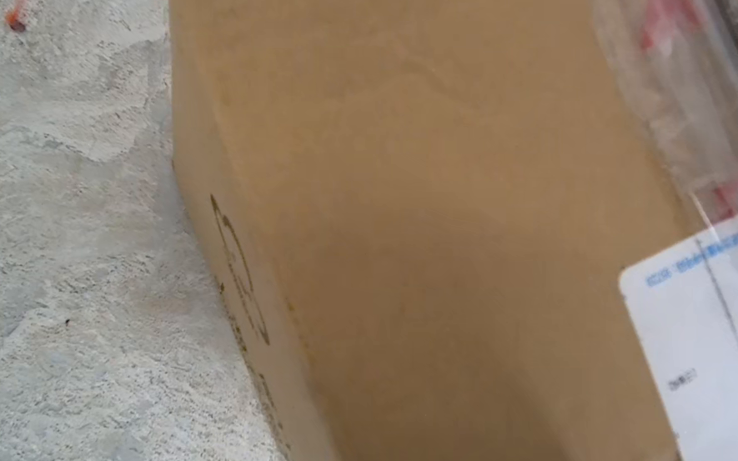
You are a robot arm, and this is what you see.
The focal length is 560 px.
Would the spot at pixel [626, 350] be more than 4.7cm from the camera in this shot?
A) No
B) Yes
B
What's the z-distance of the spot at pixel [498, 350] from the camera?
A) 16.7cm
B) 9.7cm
B
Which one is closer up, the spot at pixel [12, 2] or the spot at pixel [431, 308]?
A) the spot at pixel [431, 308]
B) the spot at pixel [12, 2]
A
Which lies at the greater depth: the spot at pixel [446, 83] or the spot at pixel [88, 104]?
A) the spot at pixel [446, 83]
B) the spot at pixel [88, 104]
B
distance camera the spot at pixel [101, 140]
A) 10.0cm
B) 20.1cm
B
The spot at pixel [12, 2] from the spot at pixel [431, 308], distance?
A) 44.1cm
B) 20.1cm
B
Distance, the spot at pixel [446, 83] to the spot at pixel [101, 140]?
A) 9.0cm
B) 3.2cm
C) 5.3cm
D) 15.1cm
D
